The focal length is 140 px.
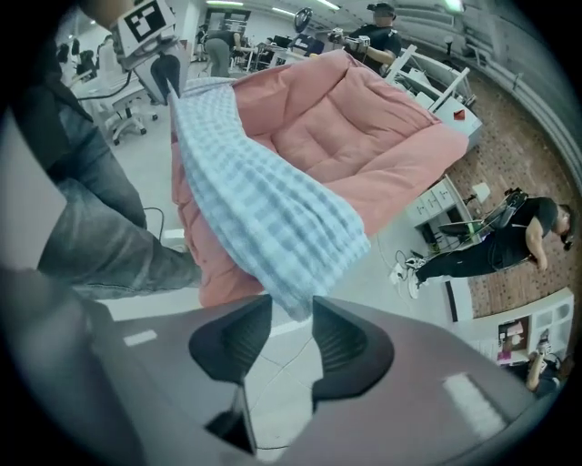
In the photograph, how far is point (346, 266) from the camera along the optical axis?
13.3 centimetres

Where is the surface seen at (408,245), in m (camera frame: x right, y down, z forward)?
(1.298, 0.195, 1.282)

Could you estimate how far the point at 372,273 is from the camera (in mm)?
925

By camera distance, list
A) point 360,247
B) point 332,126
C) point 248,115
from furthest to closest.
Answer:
point 332,126
point 248,115
point 360,247

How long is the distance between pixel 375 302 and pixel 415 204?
1504 mm

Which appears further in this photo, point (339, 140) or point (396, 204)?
point (339, 140)

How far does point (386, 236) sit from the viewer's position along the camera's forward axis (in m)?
1.18

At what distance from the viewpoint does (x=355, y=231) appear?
5.91 inches

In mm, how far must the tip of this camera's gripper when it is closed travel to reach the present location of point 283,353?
716

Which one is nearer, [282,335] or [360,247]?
[360,247]

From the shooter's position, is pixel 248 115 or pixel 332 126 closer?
pixel 248 115

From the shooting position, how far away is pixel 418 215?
1.45 m

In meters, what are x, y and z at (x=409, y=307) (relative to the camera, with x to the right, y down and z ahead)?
(1.045, 0.716, 0.916)

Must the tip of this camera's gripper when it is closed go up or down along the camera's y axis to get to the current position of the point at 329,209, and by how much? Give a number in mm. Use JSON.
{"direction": "up", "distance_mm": 74}

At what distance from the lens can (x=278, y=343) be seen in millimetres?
555

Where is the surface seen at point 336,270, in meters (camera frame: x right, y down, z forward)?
(0.042, 0.042, 0.129)

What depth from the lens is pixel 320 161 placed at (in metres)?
0.45

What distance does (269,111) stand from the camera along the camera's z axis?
0.40 meters

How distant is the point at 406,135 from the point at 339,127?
0.23m

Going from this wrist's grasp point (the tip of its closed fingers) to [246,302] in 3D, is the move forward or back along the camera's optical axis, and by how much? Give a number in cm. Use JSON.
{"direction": "back", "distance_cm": 2.0}

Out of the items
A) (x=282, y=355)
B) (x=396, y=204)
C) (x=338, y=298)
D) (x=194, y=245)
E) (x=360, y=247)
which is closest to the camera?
(x=360, y=247)

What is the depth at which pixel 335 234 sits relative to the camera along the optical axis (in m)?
0.14

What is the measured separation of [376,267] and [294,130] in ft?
3.52

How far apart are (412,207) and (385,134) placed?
177.6 centimetres

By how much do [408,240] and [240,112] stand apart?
1868mm

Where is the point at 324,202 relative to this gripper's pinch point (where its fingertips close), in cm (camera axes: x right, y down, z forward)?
(4.3, -8.4, 5.3)

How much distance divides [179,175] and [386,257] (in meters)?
1.42
